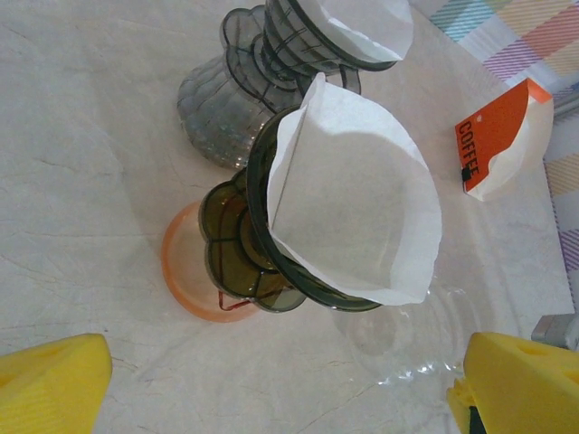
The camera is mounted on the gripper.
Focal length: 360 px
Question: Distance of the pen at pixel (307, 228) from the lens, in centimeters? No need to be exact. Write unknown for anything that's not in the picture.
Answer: unknown

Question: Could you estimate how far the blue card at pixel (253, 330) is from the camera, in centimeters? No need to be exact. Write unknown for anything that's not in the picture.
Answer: unknown

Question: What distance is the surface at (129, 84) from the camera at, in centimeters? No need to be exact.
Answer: Somewhere near 30 centimetres.

